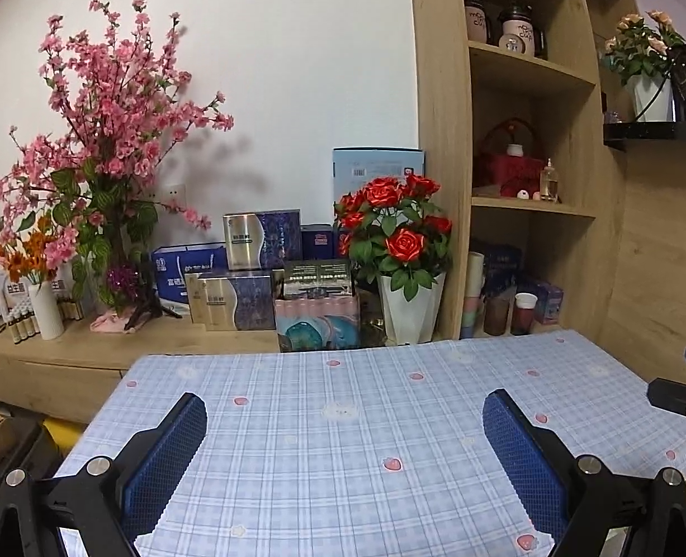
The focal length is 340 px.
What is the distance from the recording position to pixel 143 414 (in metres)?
0.54

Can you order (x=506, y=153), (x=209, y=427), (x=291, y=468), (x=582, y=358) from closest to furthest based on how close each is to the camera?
(x=291, y=468) → (x=209, y=427) → (x=582, y=358) → (x=506, y=153)

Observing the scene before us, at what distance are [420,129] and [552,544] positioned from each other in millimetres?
1088

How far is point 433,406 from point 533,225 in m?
0.82

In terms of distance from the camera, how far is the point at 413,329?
0.84 meters

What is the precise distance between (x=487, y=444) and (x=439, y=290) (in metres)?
0.43

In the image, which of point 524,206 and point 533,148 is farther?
point 533,148

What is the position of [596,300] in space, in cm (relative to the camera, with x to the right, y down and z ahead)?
(75.4, 5.7, 81.8)

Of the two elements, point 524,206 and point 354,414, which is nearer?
point 354,414

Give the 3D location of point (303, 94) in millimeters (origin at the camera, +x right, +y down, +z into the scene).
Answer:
(-122, -585, 974)

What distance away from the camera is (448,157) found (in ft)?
2.61

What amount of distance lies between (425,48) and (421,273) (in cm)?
69.8

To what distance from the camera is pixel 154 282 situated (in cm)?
102.2

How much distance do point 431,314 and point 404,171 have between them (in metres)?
0.43

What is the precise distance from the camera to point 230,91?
0.95 m

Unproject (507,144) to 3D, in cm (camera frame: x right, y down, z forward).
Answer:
(52.2, -43.0, 94.7)

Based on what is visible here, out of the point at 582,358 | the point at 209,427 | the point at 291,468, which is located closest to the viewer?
the point at 291,468

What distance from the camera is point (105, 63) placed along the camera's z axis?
2.214 feet

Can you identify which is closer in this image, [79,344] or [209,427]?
[209,427]

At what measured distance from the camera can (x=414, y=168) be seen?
0.98 metres

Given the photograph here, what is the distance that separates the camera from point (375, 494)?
39.8 centimetres

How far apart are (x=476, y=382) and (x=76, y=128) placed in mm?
1208

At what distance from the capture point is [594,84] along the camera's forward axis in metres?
0.64
